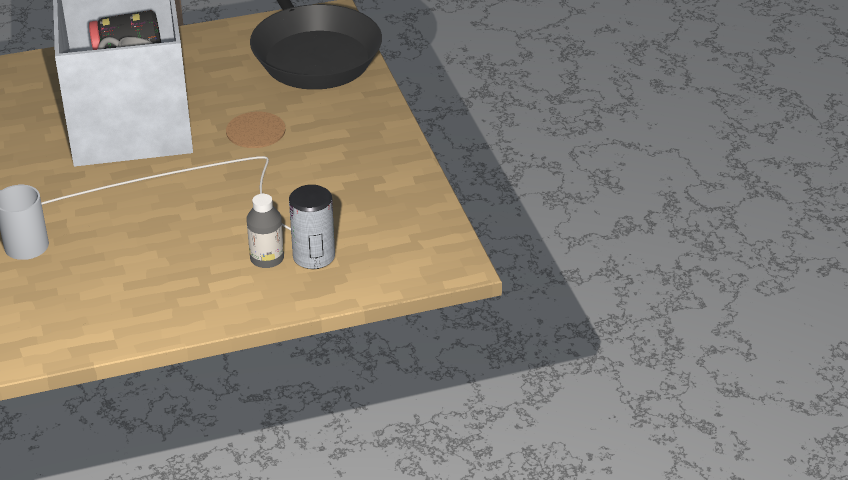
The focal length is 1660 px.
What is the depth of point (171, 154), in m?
2.816
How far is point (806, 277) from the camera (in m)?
3.999
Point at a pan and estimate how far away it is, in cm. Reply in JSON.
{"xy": [315, 45], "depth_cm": 307.2}
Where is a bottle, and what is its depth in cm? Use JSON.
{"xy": [265, 233], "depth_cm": 254.6}
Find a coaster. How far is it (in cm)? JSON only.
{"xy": [255, 129], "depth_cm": 286.8}
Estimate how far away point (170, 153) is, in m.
2.815
